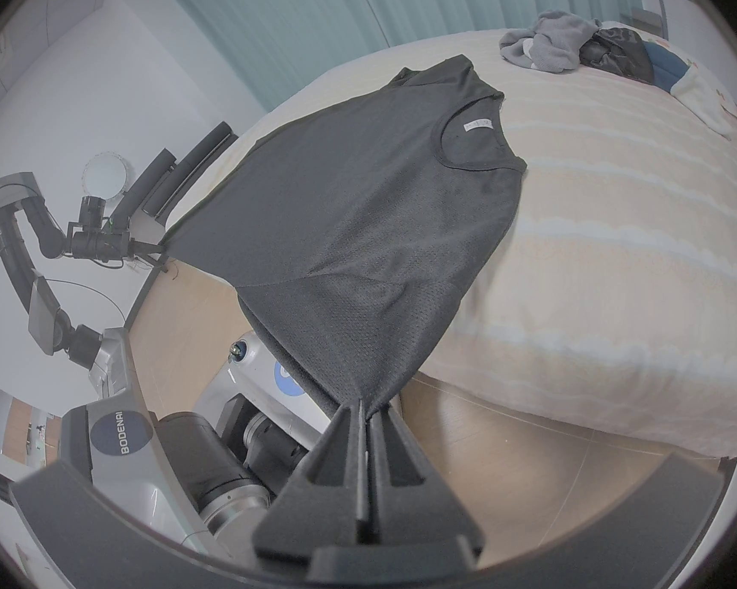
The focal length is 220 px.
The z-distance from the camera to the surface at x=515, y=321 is 12 cm.
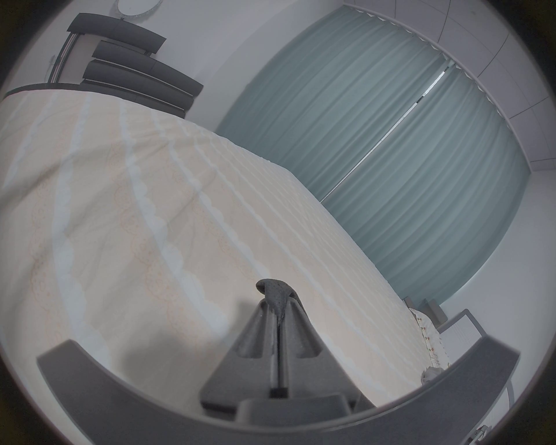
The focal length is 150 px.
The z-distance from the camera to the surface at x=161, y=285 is 8 cm.
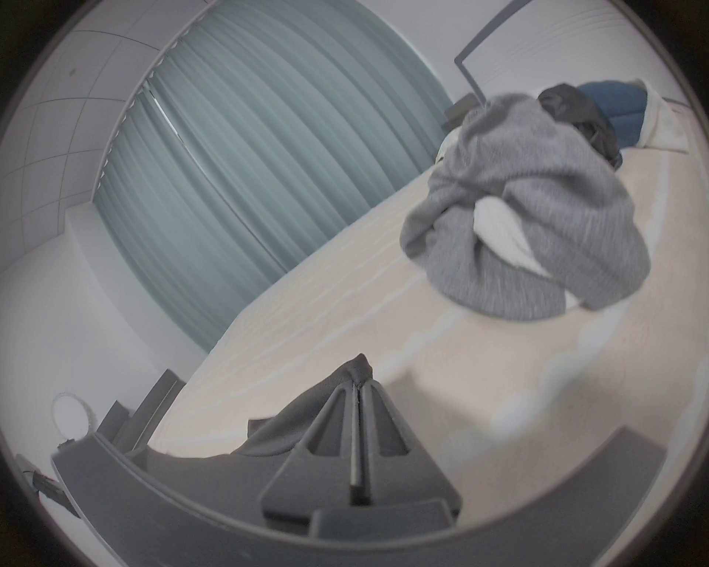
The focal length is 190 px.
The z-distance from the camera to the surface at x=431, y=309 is 15 cm.
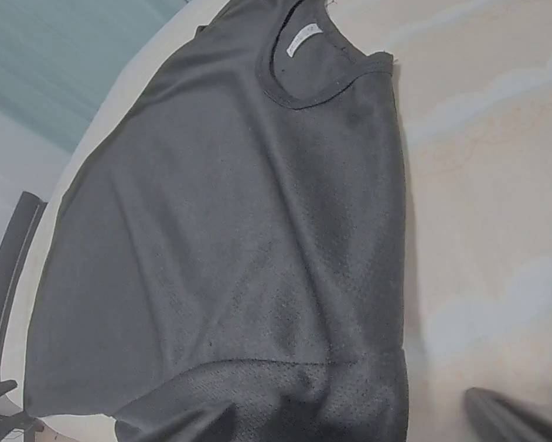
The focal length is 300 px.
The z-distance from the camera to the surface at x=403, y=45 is 14 cm.
